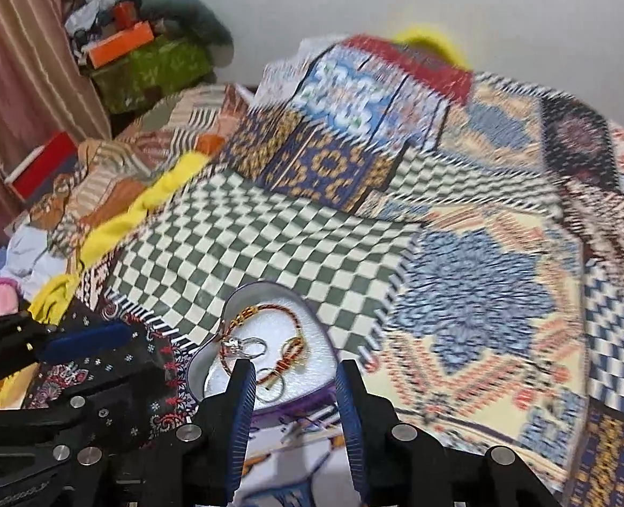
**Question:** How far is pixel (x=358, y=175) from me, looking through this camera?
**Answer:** 38.0 centimeters.

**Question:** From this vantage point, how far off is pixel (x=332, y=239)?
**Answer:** 29.3 centimeters.

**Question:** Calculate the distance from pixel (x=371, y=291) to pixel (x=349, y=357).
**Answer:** 5.2 centimeters.

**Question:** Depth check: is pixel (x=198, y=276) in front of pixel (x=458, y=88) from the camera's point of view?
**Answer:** Yes.

